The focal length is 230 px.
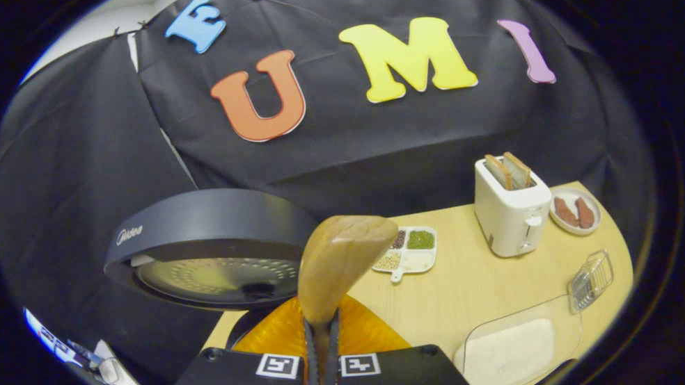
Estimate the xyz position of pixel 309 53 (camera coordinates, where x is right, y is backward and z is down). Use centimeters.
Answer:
(-8.6, -56.1, -49.1)

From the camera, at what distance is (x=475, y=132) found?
61.0 centimetres

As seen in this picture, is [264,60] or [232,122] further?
[232,122]

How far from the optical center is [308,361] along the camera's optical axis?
6.2 centimetres

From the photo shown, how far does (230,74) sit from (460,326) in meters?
0.99

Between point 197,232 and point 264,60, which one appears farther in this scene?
point 264,60

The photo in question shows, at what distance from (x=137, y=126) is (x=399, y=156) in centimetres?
87.5

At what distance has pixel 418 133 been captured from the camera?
651 millimetres

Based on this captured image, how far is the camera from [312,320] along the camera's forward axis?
0.316ft

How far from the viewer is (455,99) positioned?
57.8 cm

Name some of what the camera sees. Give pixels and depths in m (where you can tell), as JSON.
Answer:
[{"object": "divided dish", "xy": [408, 250], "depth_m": 0.529}, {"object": "spoon", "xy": [338, 264], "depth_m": 0.081}, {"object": "plate", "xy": [575, 210]}, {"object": "wire basket", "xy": [591, 281]}, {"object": "raised lid", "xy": [211, 247], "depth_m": 0.092}, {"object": "toaster", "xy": [511, 208], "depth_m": 0.348}]

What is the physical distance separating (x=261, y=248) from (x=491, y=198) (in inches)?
19.83

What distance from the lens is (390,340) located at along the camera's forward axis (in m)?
0.08

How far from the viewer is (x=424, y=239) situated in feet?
1.79

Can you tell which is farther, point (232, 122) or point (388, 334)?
point (232, 122)

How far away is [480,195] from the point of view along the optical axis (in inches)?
20.11

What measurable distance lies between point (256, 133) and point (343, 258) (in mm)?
724

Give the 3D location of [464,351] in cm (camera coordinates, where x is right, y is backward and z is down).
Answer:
(22.6, -24.8, 30.1)
